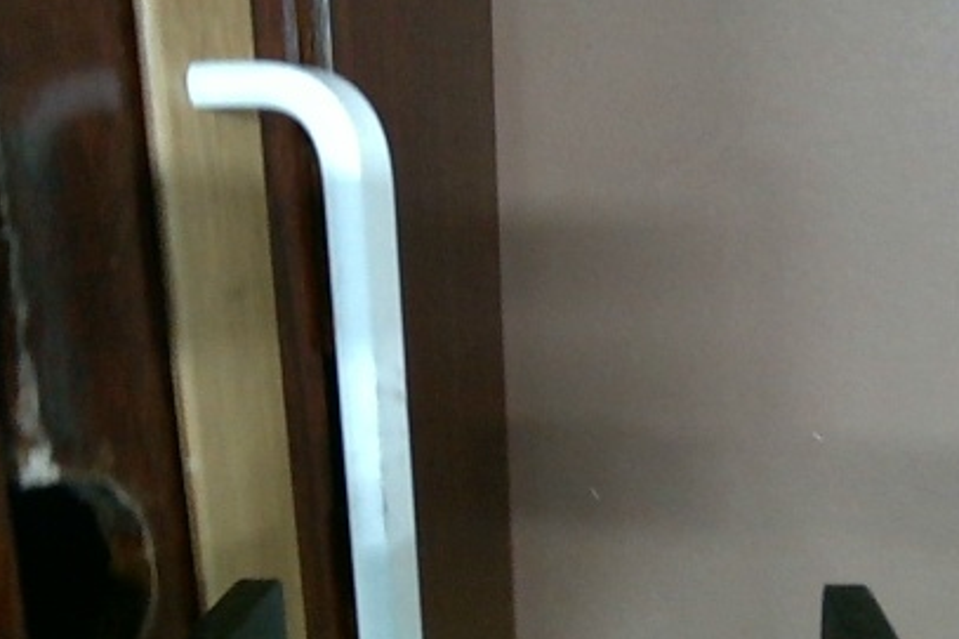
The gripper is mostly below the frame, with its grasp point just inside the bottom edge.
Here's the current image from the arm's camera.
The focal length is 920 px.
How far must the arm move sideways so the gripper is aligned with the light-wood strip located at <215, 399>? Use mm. left by 59
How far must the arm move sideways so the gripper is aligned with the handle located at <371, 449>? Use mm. left by 31
